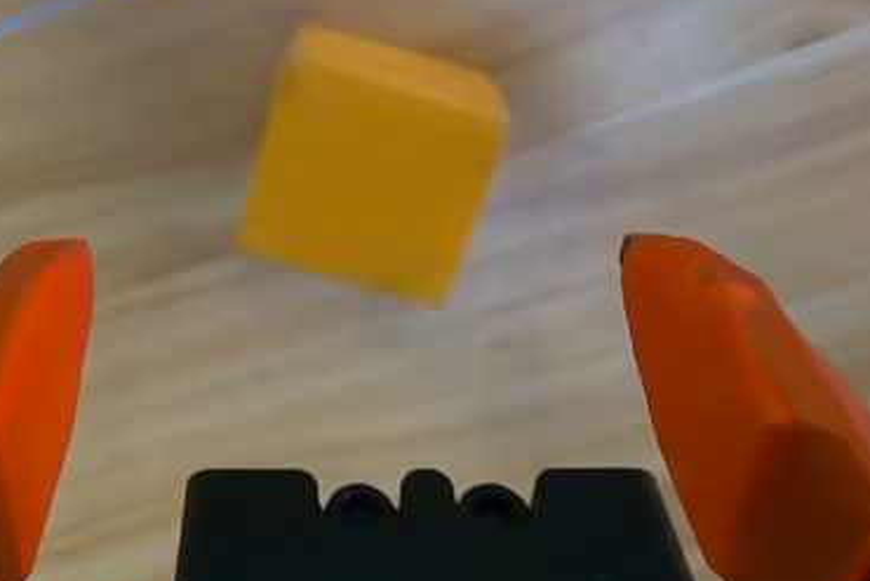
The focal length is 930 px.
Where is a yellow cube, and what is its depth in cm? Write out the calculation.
Pixel: (382, 137)
Edges: (267, 136), (484, 196)
Size in the image = √((484 − 267)² + (196 − 136)²) = 225 px
Actual size ≈ 4.0 cm
Distance = focal length × actual size / size in the image = 930 × 4.0 / 225 = 16.5 cm
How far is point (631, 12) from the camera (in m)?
0.188
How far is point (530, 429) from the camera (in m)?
0.225
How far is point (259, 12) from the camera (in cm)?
19.4
